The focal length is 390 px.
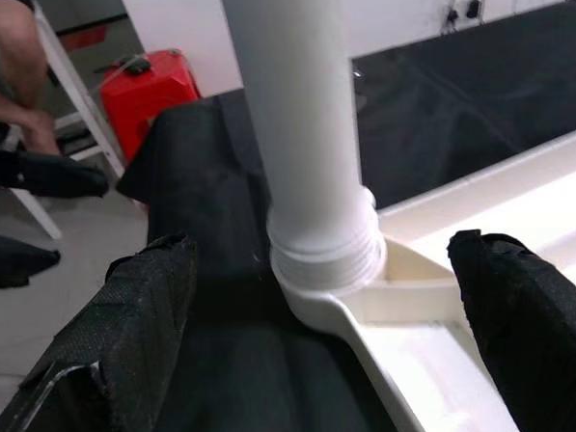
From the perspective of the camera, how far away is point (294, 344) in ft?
0.74

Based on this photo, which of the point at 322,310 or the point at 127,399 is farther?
the point at 322,310

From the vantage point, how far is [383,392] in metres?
0.19

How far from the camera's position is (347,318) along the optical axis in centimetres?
20.4

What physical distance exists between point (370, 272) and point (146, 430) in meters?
0.16

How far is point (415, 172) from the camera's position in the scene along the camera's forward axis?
314 mm

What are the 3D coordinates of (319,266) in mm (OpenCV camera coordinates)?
(16, 26, 200)

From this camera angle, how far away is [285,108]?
0.530 feet

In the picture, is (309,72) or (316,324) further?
(316,324)

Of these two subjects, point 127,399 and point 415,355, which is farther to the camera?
point 415,355

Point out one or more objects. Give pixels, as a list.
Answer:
- red container (154,86)

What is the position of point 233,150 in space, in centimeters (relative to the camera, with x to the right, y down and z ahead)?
(-5.2, -6.2, 37.1)

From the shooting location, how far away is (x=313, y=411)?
0.20m

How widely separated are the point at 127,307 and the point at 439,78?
1.382 feet

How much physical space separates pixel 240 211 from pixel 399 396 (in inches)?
7.11

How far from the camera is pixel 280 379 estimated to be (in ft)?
0.70

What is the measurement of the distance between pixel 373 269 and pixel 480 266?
0.13 metres

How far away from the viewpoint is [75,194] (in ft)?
0.83
